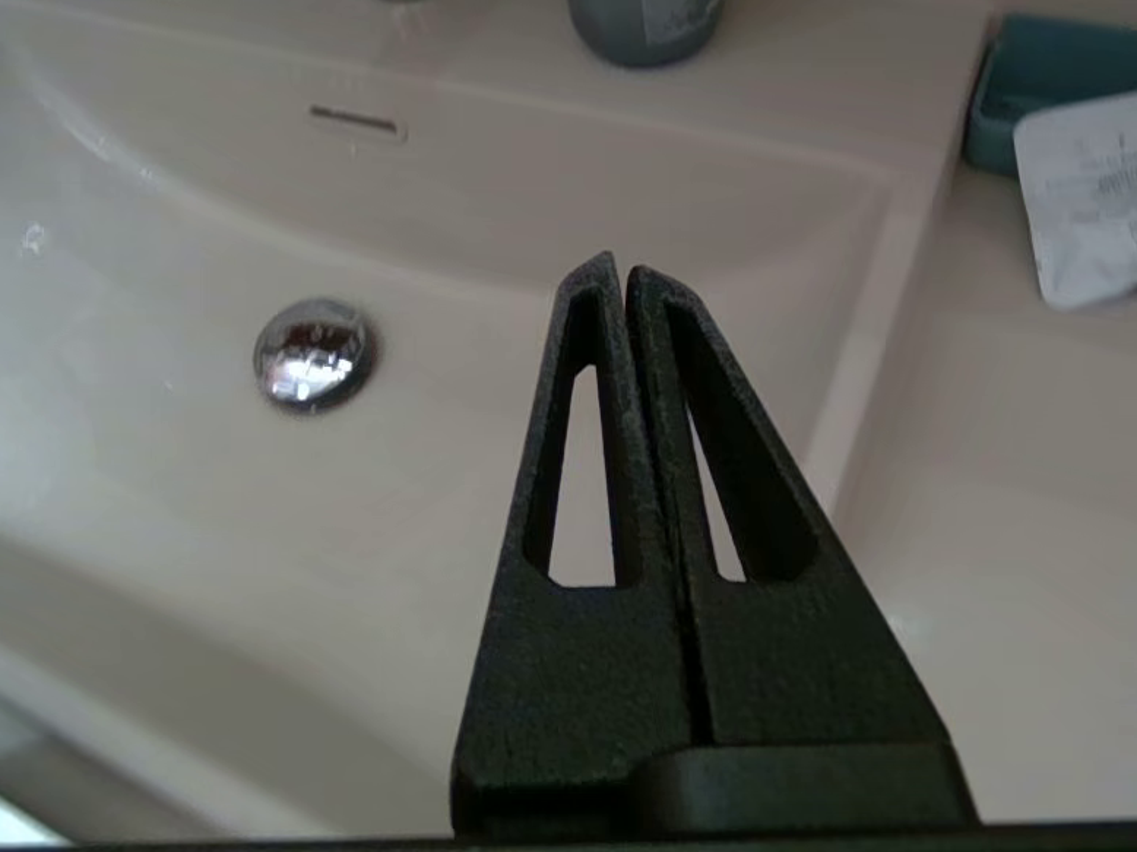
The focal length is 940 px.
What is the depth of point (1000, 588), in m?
0.338
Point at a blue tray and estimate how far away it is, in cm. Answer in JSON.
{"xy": [1114, 78], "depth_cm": 40.5}
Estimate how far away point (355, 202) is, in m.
0.542
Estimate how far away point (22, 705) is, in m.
0.356
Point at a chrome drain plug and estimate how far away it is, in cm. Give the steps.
Pixel: (314, 352)
Edges: (255, 375), (377, 334)
Apparent size = √((377 - 255)² + (375 - 334)²) = 129 px
Actual size ≈ 7.1 cm
Distance = focal length · actual size / apparent size = 940 · 7.1 / 129 = 51.7 cm
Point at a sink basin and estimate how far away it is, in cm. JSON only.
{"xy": [62, 238], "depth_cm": 60.5}
